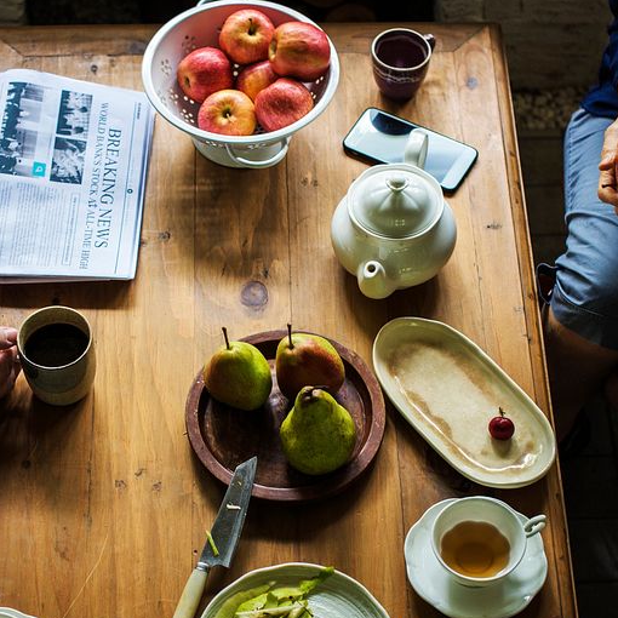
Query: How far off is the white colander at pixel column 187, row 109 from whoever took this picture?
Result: 62 in
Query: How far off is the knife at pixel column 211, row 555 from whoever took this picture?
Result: 53 in
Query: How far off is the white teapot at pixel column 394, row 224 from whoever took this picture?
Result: 56 in
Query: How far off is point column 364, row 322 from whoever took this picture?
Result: 59 in
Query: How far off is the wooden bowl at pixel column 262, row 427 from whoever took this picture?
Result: 57 in
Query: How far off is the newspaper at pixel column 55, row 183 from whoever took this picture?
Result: 63 in
